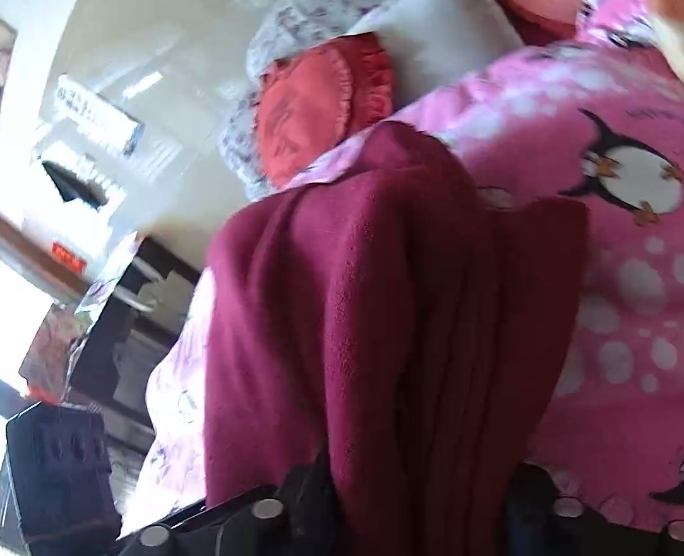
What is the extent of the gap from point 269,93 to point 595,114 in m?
0.775

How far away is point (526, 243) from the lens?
109 millimetres

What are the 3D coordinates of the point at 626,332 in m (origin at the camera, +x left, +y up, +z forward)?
(-0.102, -0.017, 0.113)

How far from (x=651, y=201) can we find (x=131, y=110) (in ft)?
5.439

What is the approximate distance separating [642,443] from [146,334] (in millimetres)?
2753

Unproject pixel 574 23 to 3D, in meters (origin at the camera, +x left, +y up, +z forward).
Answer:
(-0.338, 0.430, 0.446)

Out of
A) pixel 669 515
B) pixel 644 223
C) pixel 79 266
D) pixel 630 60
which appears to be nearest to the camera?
pixel 669 515

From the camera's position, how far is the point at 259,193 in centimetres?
107.4

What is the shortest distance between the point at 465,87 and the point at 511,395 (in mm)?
256

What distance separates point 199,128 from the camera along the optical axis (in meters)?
1.325

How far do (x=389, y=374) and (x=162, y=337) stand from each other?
273.0 centimetres

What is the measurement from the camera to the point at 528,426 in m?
0.088

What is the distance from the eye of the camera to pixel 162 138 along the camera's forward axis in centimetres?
138.1

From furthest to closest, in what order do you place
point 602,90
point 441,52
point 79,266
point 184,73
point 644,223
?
point 79,266 > point 184,73 > point 441,52 > point 602,90 > point 644,223

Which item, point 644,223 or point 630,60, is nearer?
point 644,223

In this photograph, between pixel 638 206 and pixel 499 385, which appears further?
pixel 638 206

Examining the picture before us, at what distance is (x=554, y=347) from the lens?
0.316 ft

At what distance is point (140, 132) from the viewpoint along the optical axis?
1369 mm

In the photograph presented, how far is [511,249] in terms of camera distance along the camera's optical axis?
0.109 meters

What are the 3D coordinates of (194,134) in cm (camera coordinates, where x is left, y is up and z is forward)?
(57.4, 55.4, 135.0)

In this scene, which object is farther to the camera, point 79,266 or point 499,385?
point 79,266

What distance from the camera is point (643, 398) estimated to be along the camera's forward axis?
99mm

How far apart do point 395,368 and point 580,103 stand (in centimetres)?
14.6
